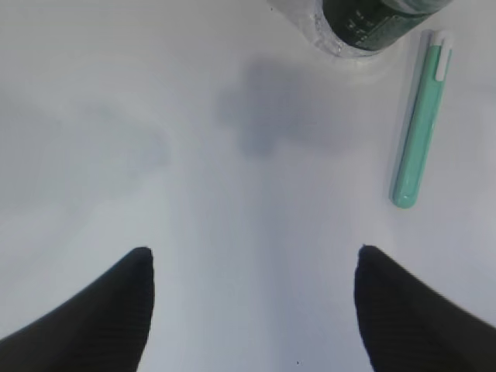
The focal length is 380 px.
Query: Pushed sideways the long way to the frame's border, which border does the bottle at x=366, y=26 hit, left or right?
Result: left
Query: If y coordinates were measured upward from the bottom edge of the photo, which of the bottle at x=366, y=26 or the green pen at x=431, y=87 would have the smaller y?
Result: the green pen
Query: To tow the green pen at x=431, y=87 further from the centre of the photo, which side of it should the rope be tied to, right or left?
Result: right
